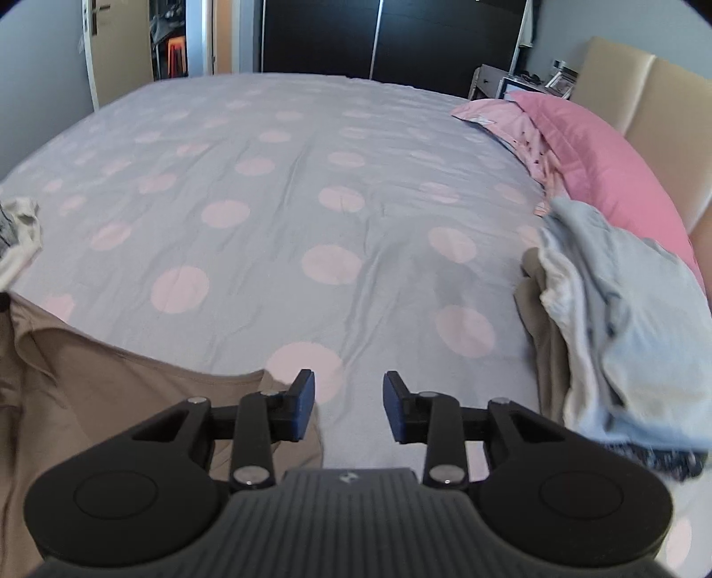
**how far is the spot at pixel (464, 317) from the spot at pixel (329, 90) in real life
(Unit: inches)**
Just about 37.1in.

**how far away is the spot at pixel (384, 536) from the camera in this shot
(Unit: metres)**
0.040m.

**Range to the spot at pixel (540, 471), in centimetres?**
Depth: 5.0cm.

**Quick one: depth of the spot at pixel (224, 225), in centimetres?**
That's 42.3cm.

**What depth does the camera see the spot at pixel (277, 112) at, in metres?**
Close to 0.745m.

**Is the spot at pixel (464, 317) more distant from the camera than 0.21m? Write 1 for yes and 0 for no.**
1

